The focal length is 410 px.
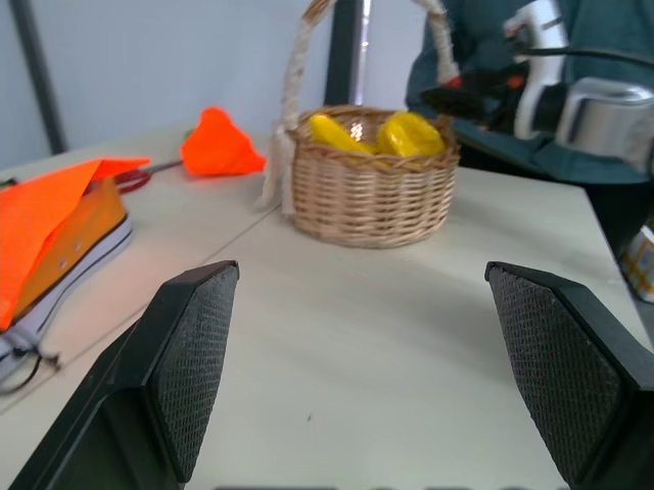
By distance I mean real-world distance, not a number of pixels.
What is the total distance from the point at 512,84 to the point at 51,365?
45.4 centimetres

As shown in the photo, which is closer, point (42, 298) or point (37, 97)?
point (42, 298)

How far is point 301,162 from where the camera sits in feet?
1.370

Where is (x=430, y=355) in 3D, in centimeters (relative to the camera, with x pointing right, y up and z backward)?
(7.6, -8.0, -29.4)

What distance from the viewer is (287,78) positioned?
0.400m

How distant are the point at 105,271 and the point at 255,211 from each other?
0.183m

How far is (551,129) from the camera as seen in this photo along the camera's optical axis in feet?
1.236

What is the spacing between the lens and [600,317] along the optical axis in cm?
6.9

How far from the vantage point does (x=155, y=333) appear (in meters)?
0.066

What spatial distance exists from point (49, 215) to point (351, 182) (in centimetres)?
25.6

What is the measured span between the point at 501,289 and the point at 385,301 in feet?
0.837

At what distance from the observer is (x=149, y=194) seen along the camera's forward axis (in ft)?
1.719

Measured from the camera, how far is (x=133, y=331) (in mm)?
67

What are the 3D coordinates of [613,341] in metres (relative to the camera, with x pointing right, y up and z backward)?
(0.046, -0.015, -0.064)

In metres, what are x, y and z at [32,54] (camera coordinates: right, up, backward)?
(-0.593, 0.389, -0.800)

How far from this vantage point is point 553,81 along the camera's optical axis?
0.373 metres

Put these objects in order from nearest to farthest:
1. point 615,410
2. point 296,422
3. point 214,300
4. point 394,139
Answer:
point 615,410, point 214,300, point 296,422, point 394,139

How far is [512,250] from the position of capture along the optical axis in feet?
1.462

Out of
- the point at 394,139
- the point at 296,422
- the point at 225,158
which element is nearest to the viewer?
the point at 296,422

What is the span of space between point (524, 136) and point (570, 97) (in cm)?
5.1

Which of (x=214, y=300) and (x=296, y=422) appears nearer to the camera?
(x=214, y=300)

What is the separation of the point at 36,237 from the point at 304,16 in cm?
29.4

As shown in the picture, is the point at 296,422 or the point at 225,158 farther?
the point at 225,158
